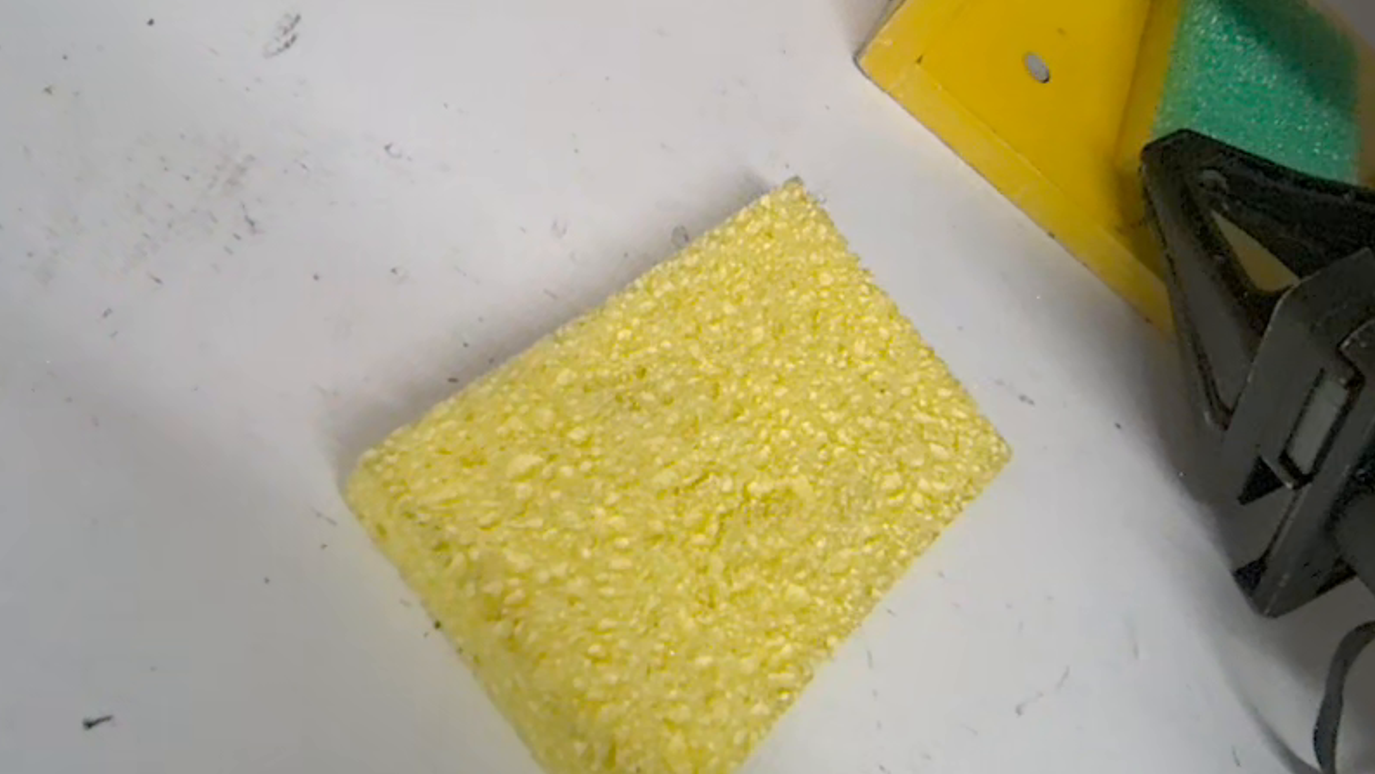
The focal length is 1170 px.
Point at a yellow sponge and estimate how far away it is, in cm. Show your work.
Position in the image: (677, 514)
Edges: (566, 325), (819, 668)
Size in the image = √((819 − 566)² + (668 − 325)²) = 426 px
Actual size ≈ 7.4 cm
Distance from the camera = focal length × actual size ÷ size in the image = 1170 × 7.4 ÷ 426 = 20.3 cm
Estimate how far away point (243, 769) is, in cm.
17.3
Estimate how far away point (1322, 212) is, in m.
0.279
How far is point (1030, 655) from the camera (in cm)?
25.4
